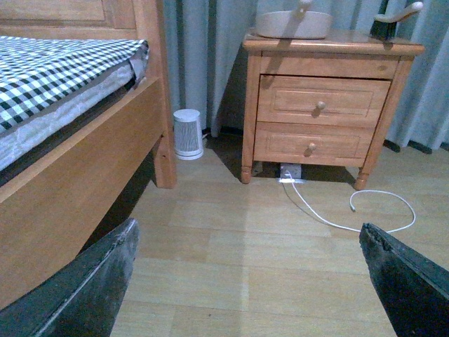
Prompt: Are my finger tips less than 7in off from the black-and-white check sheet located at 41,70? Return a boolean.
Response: false

